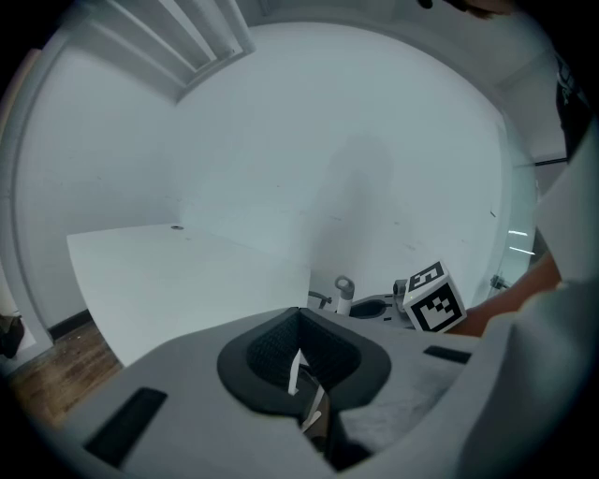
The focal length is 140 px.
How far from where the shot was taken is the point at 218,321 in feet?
0.74

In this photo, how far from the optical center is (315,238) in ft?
2.05

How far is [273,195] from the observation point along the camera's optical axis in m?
0.62

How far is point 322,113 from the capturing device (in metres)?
0.53

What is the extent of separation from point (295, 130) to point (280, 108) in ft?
0.54

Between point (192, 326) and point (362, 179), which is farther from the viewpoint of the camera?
point (362, 179)

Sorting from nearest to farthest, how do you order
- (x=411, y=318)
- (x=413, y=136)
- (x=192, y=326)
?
(x=411, y=318), (x=192, y=326), (x=413, y=136)

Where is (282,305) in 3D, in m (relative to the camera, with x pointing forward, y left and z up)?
(0.337, 0.046, -0.168)

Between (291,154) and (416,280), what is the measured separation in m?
0.64

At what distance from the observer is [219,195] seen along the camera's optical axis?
0.65m

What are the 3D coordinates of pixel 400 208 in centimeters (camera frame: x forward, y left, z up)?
(56.0, -45.6, 14.2)

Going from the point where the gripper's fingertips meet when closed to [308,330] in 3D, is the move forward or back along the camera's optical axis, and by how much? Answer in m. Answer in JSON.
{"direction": "back", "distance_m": 0.024}

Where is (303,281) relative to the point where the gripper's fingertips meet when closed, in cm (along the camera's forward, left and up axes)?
(39.2, -0.5, -10.0)

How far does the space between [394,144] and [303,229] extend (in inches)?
23.41

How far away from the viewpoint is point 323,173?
0.58 m

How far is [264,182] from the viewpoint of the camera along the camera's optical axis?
0.61 metres

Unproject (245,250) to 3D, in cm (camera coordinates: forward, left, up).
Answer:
(61.4, 24.7, -5.1)

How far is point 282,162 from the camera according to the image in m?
0.59

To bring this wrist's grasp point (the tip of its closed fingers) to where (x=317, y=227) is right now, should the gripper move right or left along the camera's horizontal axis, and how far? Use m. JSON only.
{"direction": "right", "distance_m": 0.069}

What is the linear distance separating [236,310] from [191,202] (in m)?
0.72

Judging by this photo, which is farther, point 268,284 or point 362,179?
point 362,179

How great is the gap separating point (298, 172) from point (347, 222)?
1.014ft

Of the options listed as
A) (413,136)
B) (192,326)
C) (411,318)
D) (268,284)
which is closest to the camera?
(411,318)

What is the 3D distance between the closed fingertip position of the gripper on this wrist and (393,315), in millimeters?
153

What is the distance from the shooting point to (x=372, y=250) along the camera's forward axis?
604mm

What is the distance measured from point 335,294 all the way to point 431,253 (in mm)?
549
